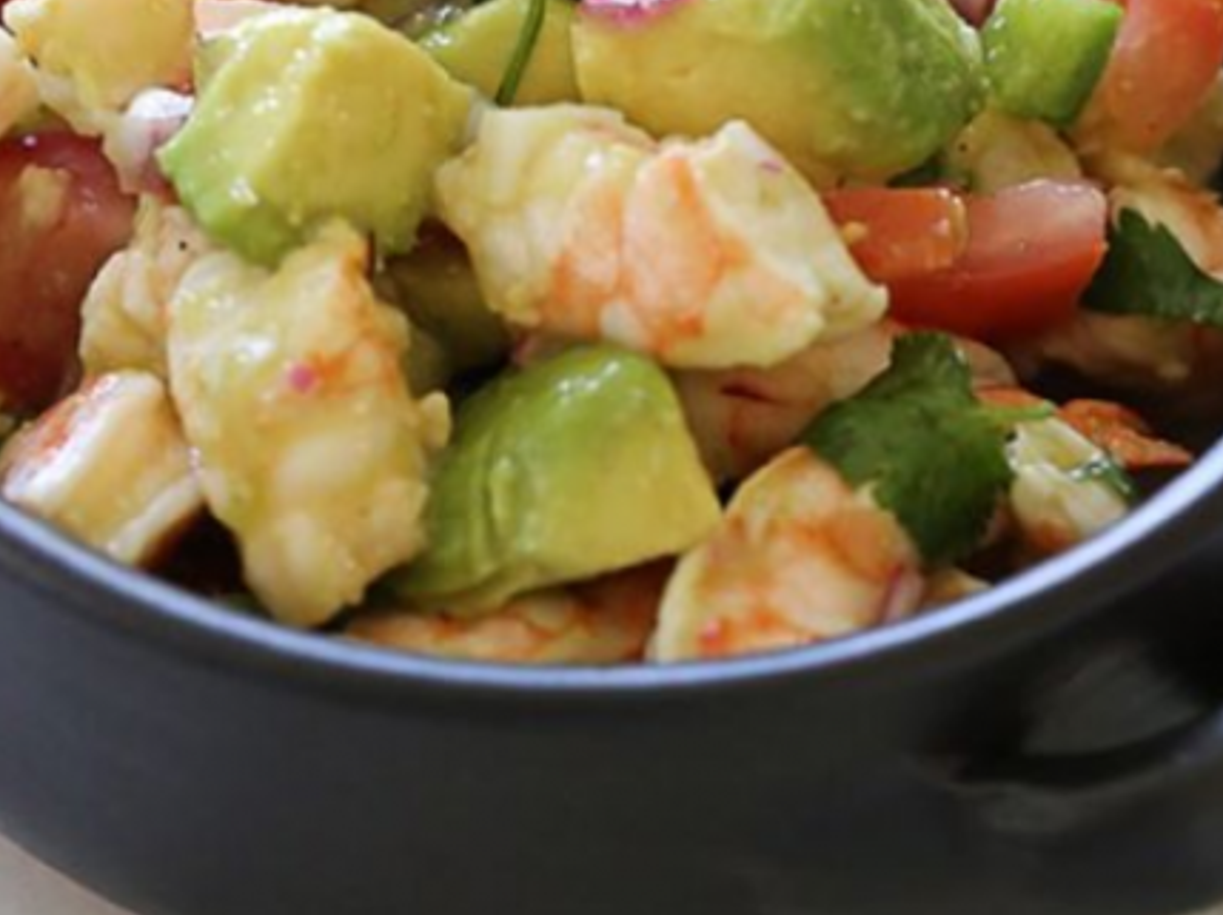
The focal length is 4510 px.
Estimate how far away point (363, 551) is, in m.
0.356
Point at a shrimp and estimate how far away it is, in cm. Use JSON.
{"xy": [654, 238], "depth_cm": 35.9}
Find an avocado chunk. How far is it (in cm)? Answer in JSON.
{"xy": [796, 47], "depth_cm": 36.9}
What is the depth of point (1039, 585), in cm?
34.3
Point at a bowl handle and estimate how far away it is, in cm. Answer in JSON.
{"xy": [1193, 776], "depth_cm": 33.7}
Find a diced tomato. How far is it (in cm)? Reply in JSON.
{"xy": [1167, 35], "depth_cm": 41.2}
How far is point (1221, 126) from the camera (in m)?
0.428
